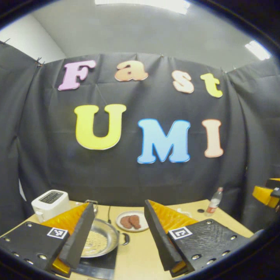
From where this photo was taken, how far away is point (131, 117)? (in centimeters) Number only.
80.4

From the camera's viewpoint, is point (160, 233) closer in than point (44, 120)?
Yes.

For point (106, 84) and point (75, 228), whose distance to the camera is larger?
point (106, 84)

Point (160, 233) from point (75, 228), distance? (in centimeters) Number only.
7.2

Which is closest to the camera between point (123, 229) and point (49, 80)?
point (123, 229)

